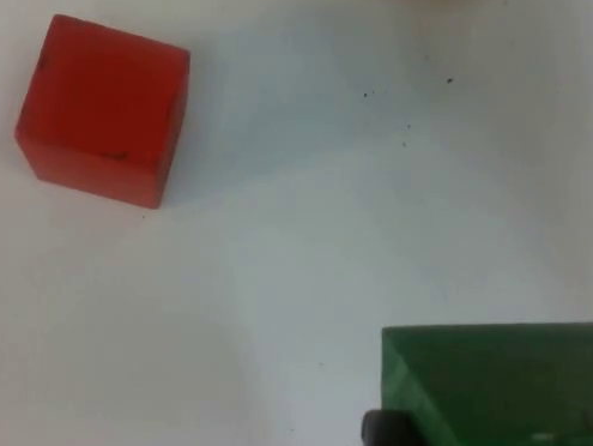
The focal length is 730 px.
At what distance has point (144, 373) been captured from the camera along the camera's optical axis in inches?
11.26

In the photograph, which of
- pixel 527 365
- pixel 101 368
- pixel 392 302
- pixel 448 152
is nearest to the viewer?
pixel 527 365

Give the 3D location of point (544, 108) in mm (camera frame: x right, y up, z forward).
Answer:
(115, 53, 349)

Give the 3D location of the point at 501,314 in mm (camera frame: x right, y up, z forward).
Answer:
(88, -40, 318)

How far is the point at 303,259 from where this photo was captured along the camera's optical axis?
0.310m

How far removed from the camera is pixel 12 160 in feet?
0.987

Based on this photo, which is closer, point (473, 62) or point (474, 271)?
point (474, 271)

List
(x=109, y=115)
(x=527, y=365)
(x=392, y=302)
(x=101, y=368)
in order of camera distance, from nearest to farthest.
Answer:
1. (x=527, y=365)
2. (x=109, y=115)
3. (x=101, y=368)
4. (x=392, y=302)

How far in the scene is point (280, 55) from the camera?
334mm

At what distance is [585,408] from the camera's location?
0.098 meters

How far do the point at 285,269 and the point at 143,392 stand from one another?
7.6 cm

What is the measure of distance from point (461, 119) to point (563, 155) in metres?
0.050

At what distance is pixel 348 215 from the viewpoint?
0.319 metres

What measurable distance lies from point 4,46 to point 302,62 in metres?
0.127

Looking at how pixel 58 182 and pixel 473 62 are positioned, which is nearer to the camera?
pixel 58 182

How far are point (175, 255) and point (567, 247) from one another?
0.567ft

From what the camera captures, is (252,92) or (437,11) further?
(437,11)

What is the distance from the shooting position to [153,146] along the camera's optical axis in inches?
10.22

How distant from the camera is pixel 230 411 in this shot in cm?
28.8

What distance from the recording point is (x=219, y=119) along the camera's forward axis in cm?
32.1

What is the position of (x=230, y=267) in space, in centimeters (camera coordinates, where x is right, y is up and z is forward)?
(-2.7, -1.9, 30.4)

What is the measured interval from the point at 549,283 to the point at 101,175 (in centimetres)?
19.6

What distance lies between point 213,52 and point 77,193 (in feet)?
0.286
